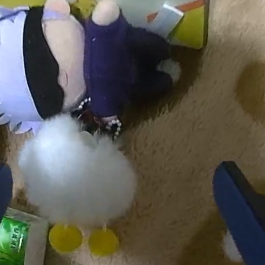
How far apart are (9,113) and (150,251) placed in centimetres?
10.8

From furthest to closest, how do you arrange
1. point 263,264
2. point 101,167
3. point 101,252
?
point 101,252 → point 101,167 → point 263,264

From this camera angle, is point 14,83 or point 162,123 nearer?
point 14,83

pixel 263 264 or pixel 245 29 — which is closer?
pixel 263 264

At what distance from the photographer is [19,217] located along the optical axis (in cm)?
16.1

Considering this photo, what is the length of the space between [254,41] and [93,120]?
0.11 m

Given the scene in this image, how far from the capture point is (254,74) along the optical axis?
0.534 ft

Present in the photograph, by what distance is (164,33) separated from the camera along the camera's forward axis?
0.483 ft

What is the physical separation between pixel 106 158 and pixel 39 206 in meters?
0.04

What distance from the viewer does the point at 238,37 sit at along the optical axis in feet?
0.55

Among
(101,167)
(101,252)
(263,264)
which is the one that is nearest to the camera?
(263,264)

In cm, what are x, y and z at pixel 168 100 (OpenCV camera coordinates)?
(2.1, -1.8, 17.0)

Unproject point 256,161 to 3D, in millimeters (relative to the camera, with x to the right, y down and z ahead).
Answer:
(67, 17, 156)

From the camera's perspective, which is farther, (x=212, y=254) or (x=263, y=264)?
(x=212, y=254)

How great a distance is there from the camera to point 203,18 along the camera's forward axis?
135 mm

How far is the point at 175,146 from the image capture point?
0.545 feet

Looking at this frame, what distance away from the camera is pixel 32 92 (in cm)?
14.4

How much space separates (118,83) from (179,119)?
0.04 m

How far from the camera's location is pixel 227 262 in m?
0.15

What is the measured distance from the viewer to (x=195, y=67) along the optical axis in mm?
169

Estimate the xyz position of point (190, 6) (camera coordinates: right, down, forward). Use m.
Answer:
(0.027, -0.056, 0.126)

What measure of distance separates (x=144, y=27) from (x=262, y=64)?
0.07 metres

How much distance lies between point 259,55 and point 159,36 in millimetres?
63
